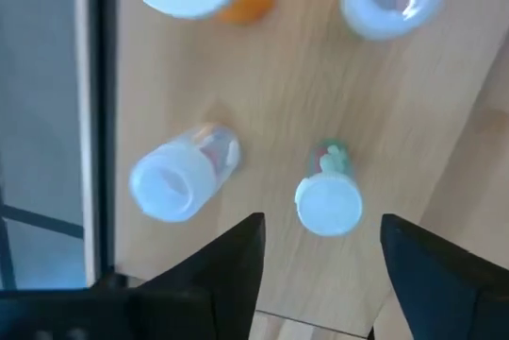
medicine bottles pixel = column 328, row 193
